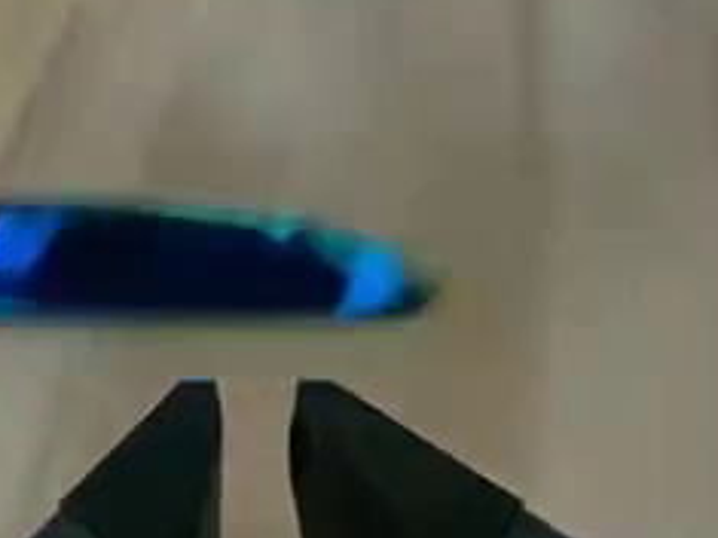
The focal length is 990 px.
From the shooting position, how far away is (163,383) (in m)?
0.151

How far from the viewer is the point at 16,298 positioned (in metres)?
0.146

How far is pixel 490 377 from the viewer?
0.170 metres

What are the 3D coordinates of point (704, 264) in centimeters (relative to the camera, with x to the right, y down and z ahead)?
(6.3, -0.1, 20.2)

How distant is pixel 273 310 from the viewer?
162mm

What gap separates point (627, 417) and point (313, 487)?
9.1 centimetres

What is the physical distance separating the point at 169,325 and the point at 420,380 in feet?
0.136

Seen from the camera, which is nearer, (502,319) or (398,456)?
(398,456)

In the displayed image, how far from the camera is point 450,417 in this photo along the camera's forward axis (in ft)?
0.536

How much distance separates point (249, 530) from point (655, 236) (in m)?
0.103

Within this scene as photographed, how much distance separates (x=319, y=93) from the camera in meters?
0.193

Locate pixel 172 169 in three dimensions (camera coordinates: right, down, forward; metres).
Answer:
(-0.033, -0.018, 0.172)

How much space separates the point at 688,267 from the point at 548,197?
2.9 centimetres

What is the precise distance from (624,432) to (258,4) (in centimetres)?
10.6

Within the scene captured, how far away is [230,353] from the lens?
0.157 meters

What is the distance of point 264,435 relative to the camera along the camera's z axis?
152 mm

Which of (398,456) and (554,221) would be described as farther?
(554,221)

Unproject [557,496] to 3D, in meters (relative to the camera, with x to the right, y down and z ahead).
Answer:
(0.029, 0.035, 0.161)

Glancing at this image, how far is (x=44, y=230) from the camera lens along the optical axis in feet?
0.495
